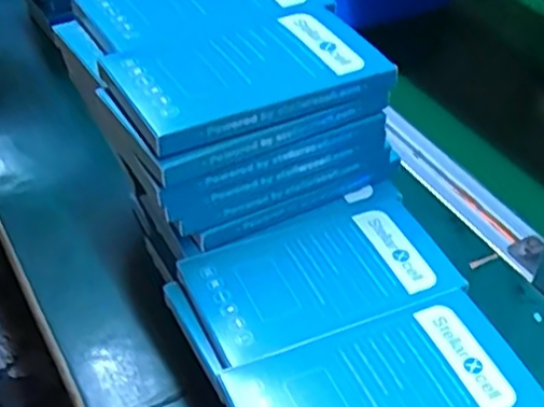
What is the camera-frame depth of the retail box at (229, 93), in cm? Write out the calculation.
Edges: (121, 107), (363, 38)
Actual size parallel to the image plane ≈ 12.8 cm
Apparent size = √((363 - 121)² + (107 - 38)²) = 252 px
Focal length ≈ 720 px
Distance = focal length · actual size / apparent size = 720 · 12.8 / 252 = 36.6 cm
